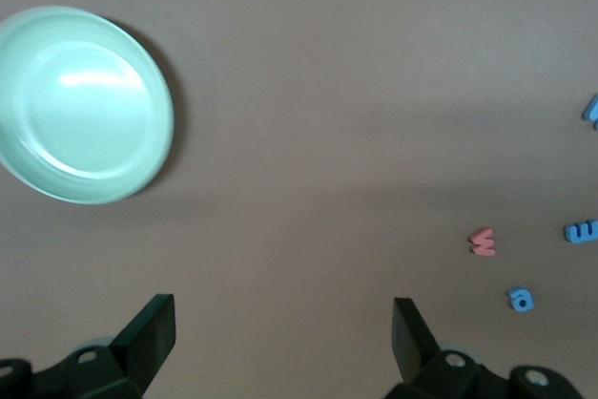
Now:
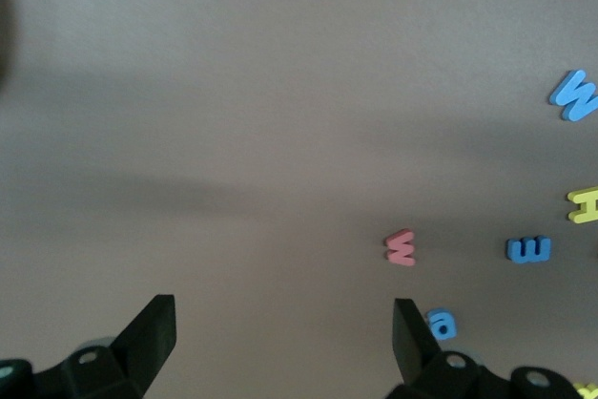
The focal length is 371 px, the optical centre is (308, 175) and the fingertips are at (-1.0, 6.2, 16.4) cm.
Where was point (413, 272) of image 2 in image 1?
[495, 260]
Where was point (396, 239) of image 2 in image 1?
[478, 235]
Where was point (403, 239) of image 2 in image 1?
[484, 235]
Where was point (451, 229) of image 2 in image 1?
[520, 223]
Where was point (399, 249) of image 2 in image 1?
[482, 243]
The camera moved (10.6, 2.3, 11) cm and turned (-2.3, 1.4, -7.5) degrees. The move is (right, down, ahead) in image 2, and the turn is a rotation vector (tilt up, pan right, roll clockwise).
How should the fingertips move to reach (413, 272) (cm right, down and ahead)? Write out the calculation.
Match in image 1: (495, 260)
Lens distortion: small
With the camera's turn undone = (495, 260) rotated by (2.3, -1.4, 7.5) degrees = (471, 266)
Shift in x = 471 − 413 = 58 px
Pixels from centre = 471 − 308 = 163 px
Depth = (focal length × move right − pixels from centre × move ahead) / shift = (371 × 10.6 − 163 × 11) / 58 = (3932.6 − 1793) / 58 = 2139.6 / 58 = 36.9 cm
Right of the camera = (x − centre x) × depth / focal length = (413 − 308) × 36.9 / 371 = 10.4 cm
Down from the camera = (y − centre y) × depth / focal length = (272 − 175) × 36.9 / 371 = 9.6 cm
Offset = (right, down, depth) − fingertips = (10.4, 9.6, 36.9) − (-1.0, 6.2, 16.4) = (11.4, 3.4, 20.5) cm
Would the fingertips close on that exact spot? no
